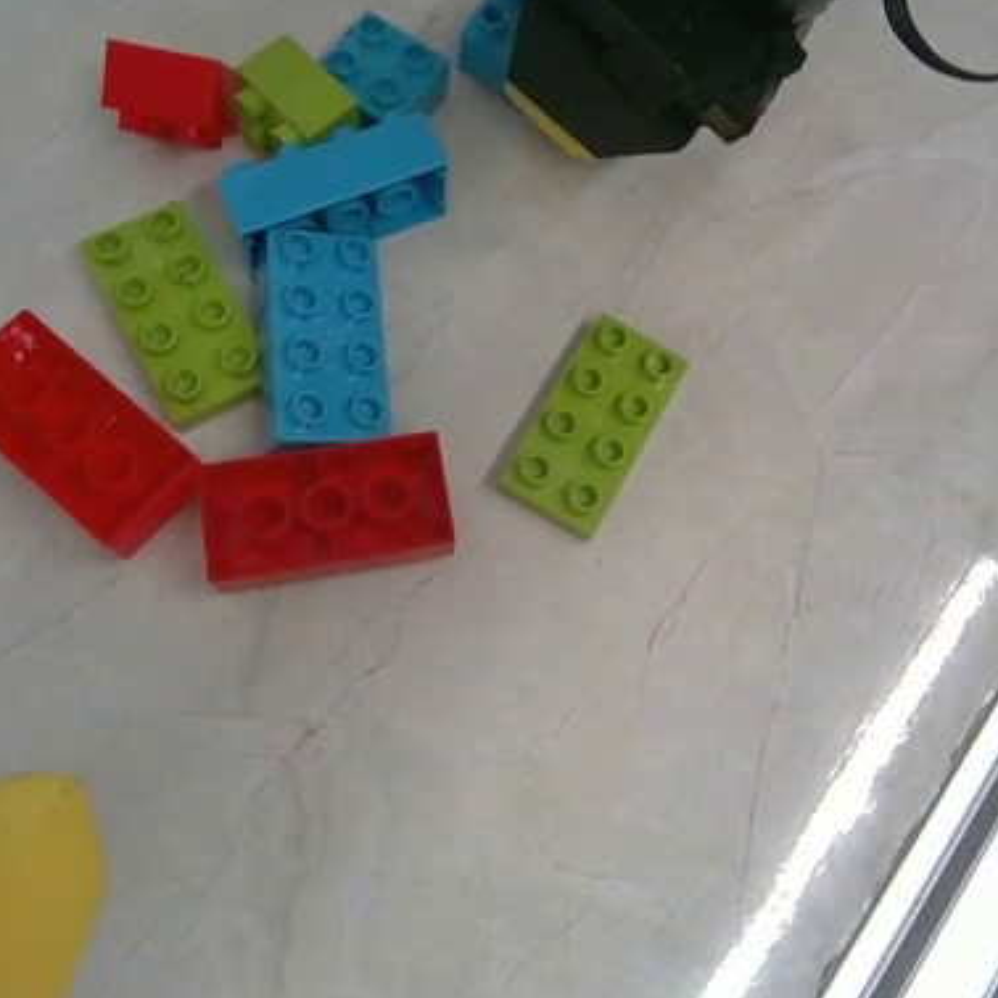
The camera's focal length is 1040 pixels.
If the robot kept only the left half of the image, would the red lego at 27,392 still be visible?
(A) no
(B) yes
B
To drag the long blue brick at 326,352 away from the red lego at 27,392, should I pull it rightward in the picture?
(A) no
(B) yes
B
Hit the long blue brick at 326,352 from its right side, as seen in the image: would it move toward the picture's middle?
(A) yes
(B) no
B
